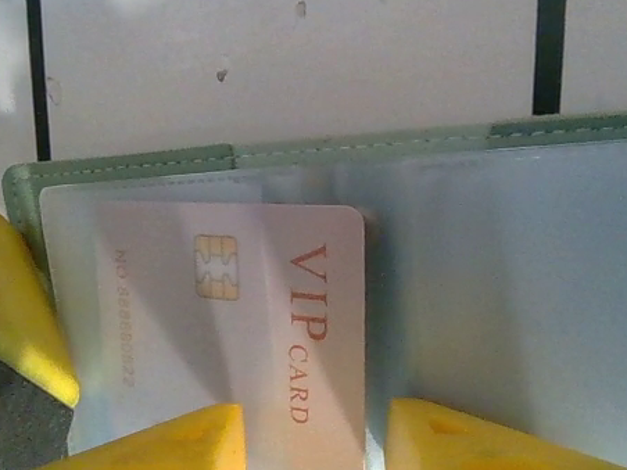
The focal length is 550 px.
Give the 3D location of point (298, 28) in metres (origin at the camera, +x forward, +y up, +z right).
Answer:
(0.094, 0.036, -0.003)

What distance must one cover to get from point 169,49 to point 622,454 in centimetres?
10.1

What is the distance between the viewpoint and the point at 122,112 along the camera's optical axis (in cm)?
10.9

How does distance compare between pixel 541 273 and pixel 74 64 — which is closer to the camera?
pixel 541 273

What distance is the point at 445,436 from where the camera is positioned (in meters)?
0.077

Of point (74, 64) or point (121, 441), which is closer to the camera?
point (121, 441)

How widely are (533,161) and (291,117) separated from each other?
4.1cm

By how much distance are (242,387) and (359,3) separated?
70mm

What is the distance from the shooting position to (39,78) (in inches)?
4.51

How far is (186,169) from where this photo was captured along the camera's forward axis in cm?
10.4

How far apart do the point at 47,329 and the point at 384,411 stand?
2.57 inches

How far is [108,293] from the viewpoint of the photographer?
106 millimetres

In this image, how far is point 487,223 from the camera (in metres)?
0.084

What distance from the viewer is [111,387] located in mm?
109

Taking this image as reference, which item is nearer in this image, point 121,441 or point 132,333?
point 121,441

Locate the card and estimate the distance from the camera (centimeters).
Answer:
[305, 307], 9.3 centimeters

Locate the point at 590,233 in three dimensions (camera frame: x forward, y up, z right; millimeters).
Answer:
(78, 0, 39)

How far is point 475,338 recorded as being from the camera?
0.284 feet

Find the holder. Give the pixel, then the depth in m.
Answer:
(346, 149), 0.094 m
